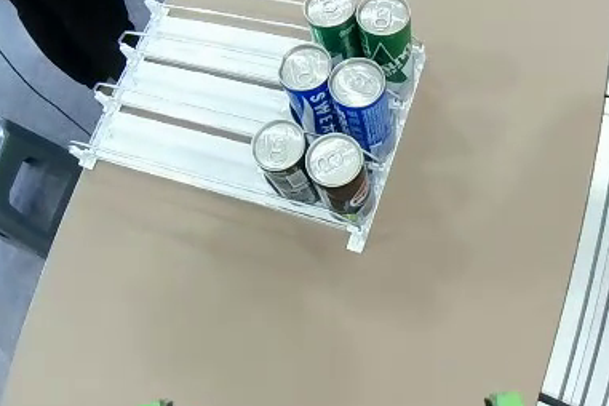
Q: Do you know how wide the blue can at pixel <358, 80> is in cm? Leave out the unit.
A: 4.5
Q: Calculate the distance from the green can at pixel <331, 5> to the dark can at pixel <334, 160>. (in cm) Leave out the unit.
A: 15.9
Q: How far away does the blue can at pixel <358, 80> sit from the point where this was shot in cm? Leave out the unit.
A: 50.5
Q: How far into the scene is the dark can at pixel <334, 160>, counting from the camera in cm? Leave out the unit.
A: 50.8
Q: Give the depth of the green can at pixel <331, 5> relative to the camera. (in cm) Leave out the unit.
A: 53.2
